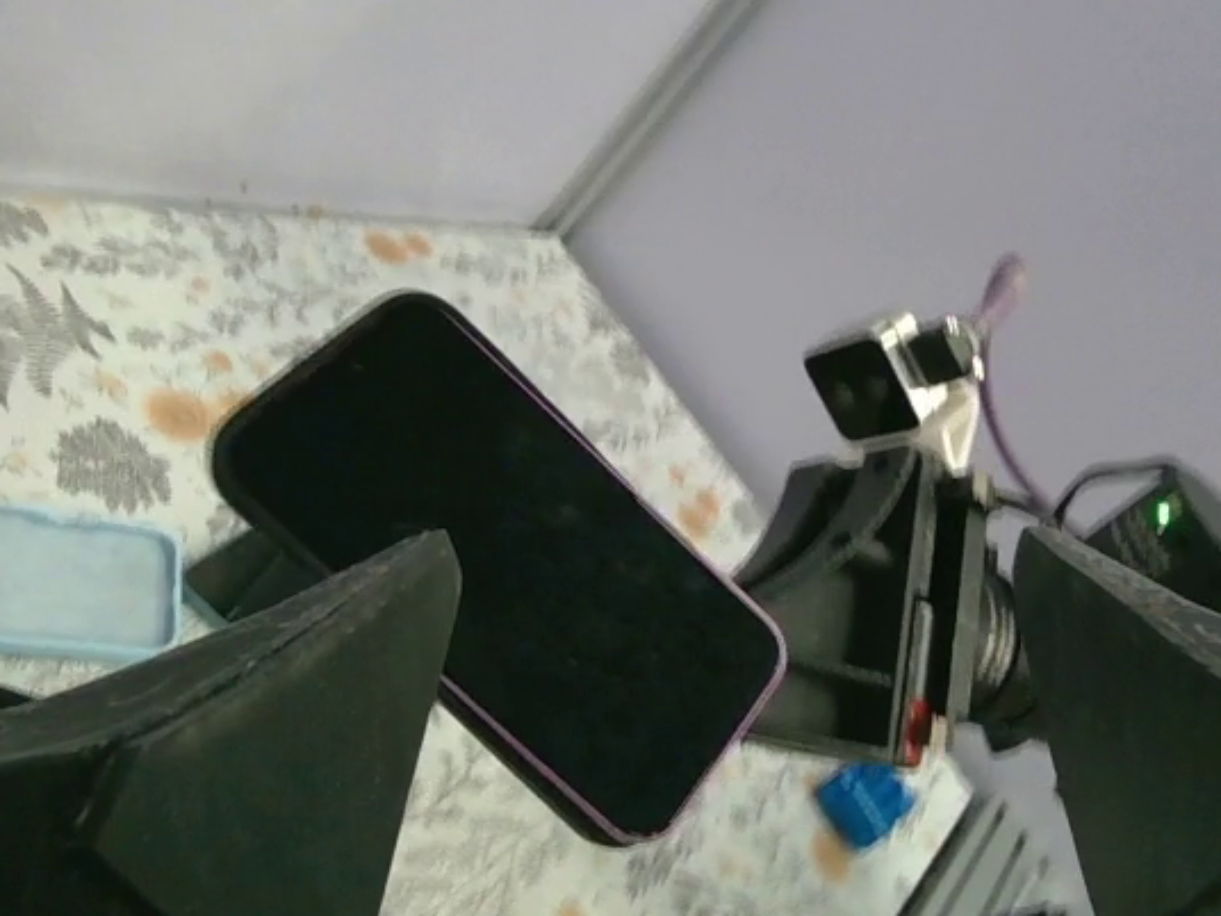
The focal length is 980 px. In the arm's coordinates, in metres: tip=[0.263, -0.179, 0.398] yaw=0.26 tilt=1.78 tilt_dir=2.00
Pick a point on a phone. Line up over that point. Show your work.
Phone: at (613, 666)
Spot straight below the gripper: below the image
Offset right in the image ~ 0.037 m
Offset up in the image ~ 0.060 m
Image right, in the arm's axes = (cos(yaw), sin(yaw)) = (cos(0.26), sin(0.26)) = (0.966, 0.257)
Image up, in the arm's axes = (-sin(yaw), cos(yaw)) = (-0.257, 0.966)
Move = offset right * image right + offset up * image up = 0.037 * (0.966, 0.257) + 0.060 * (-0.257, 0.966) = (0.020, 0.067) m
Goal = tip + move = (0.263, -0.179) + (0.020, 0.067) = (0.283, -0.112) m
Length of the move = sqrt(0.020**2 + 0.067**2) = 0.070 m
Lined up already (within 0.02 m)? 0.070 >= 0.02, so no
